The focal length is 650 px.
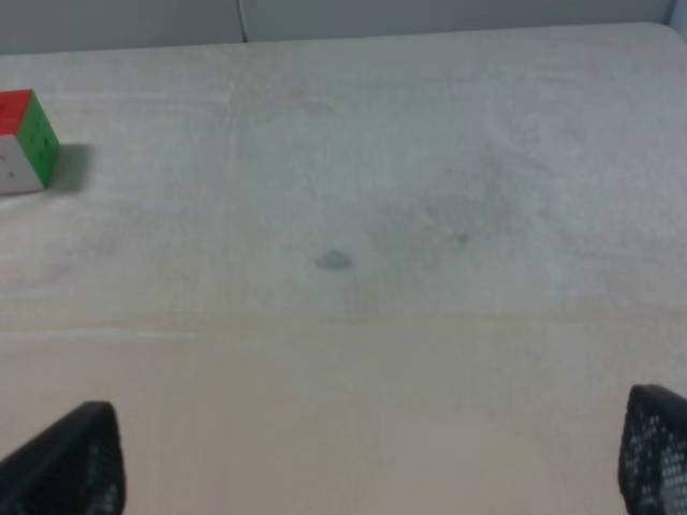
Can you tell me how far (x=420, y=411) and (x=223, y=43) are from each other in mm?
456

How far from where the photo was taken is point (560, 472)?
1.202 ft

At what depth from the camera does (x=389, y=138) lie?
56.8 cm

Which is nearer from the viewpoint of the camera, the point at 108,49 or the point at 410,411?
the point at 410,411

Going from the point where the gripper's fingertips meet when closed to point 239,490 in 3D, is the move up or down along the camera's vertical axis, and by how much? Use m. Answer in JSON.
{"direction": "down", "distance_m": 0.099}

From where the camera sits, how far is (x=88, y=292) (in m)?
0.461

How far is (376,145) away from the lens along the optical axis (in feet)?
1.845

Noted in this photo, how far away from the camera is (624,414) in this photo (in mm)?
389

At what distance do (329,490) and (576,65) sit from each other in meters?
0.479

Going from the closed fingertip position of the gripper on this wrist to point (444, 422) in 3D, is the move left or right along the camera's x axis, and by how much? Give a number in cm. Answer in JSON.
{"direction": "right", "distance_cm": 5.6}

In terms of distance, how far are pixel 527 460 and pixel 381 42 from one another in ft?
1.486

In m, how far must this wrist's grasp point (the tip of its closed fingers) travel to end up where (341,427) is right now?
0.276

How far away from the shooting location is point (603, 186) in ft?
1.718

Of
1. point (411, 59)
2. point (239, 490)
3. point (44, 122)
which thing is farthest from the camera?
point (411, 59)

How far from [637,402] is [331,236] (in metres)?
0.374

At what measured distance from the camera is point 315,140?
1.866ft

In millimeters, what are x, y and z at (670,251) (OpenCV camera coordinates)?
(234, -5, 476)

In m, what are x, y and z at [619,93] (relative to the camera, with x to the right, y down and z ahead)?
(0.252, -0.151, 0.607)

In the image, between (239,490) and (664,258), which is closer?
(239,490)

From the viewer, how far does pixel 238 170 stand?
0.543 metres

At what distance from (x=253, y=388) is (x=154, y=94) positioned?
33.5 cm

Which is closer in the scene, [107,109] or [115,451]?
[115,451]

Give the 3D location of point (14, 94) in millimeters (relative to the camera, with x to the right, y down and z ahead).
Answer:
(-259, -128, 516)

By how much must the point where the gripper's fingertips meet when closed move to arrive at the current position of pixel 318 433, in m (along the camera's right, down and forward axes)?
(-0.019, 0.073, 0.265)

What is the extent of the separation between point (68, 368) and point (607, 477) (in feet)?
1.080

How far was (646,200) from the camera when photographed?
513mm

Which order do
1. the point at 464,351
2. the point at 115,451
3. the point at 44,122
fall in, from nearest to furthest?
the point at 115,451 < the point at 464,351 < the point at 44,122
